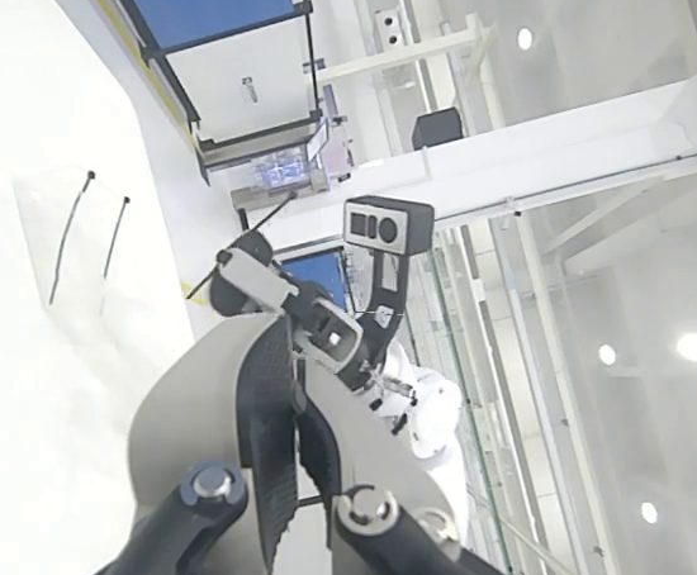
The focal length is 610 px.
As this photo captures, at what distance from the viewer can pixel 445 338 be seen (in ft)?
19.289

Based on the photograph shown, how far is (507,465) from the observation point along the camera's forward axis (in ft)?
18.994

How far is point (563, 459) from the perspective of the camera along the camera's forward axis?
215.81 inches

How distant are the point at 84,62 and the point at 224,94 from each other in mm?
3025

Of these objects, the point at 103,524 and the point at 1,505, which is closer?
the point at 1,505

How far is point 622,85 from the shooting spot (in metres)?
4.187

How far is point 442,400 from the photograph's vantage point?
508 mm

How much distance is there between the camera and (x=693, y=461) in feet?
13.840

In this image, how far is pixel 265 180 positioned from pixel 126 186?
150.19 inches

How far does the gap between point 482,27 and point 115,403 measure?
18.715 feet

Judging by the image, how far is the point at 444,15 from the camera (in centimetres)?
559.9

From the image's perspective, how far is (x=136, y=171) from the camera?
0.664 m

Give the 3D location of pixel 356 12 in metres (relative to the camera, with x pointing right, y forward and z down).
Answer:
(0.047, 5.419, -2.410)

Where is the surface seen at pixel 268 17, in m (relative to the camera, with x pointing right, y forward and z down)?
(-0.401, 2.903, -1.290)

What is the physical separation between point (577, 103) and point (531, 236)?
1317 millimetres

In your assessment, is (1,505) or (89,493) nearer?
(1,505)

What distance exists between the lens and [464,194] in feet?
12.318

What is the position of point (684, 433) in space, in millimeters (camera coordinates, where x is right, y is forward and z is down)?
(2415, 4275, 1074)

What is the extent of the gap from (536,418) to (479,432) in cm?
56.1

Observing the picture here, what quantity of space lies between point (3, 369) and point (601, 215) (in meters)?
4.958
